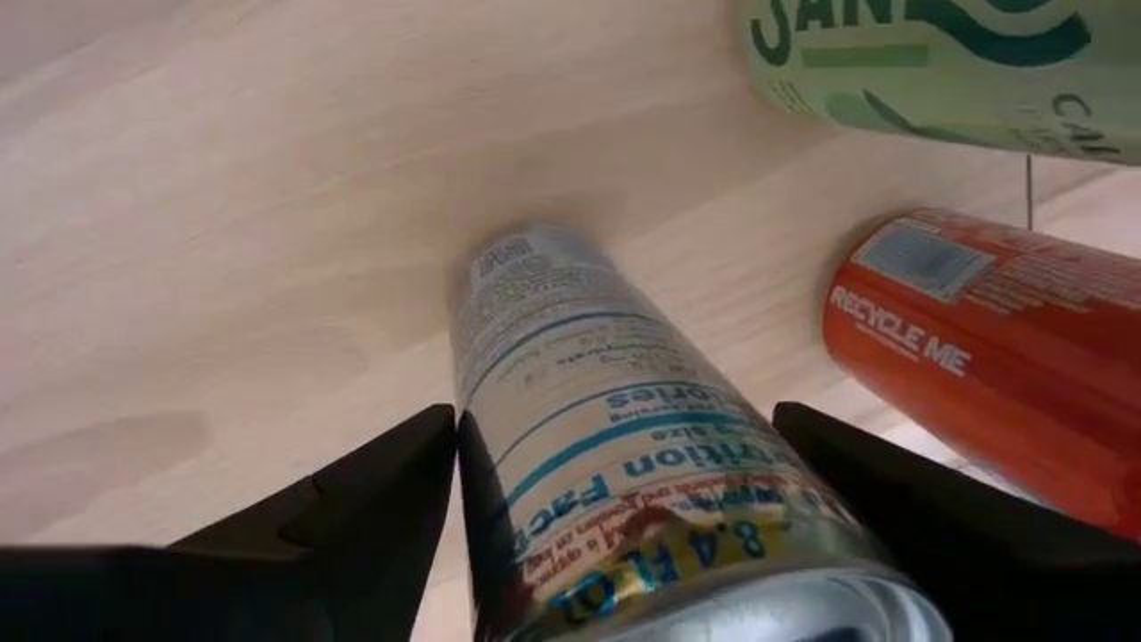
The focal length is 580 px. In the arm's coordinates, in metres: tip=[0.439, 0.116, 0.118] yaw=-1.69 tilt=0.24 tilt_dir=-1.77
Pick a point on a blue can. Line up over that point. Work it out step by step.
Blue can: pixel (598, 419)
Spot straight below the gripper: (539, 291)
Error right in the picture ~ -0.012 m (as if seen from straight overhead; perspective puts the point's pixel right of the landing spot)
Error up in the picture ~ 0.017 m (as if seen from straight overhead; perspective puts the point's pixel below the landing spot)
Picture right, in the arm's axes = (cos(yaw), sin(yaw)) = (cos(-1.69), sin(-1.69)) = (-0.119, -0.993)
Picture up, in the arm's axes = (-sin(yaw), cos(yaw)) = (0.993, -0.119)
Move = error right * picture right + error up * picture up = -0.012 * (-0.119, -0.993) + 0.017 * (0.993, -0.119) = (0.018, 0.010) m
Goal = tip + move = (0.439, 0.116) + (0.018, 0.010) = (0.457, 0.126) m
Length of the move = sqrt(0.018**2 + 0.010**2) = 0.021 m
Lined up to begin with (within 0.02 m)? 0.021 >= 0.02, so no
